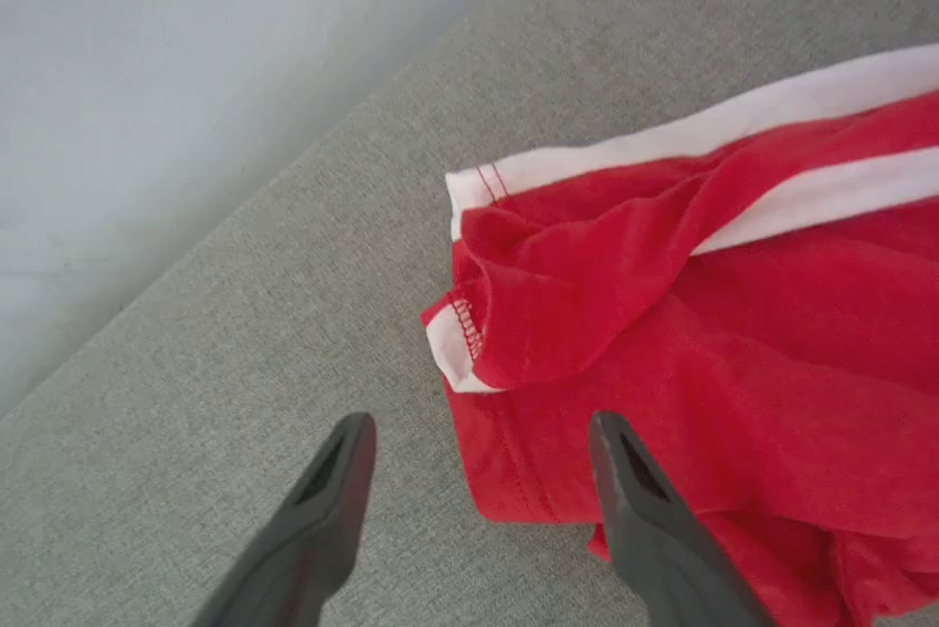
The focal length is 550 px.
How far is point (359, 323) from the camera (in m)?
0.199
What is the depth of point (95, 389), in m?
0.222
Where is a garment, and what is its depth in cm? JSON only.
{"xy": [848, 353], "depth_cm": 14.7}
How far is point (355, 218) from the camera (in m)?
0.209
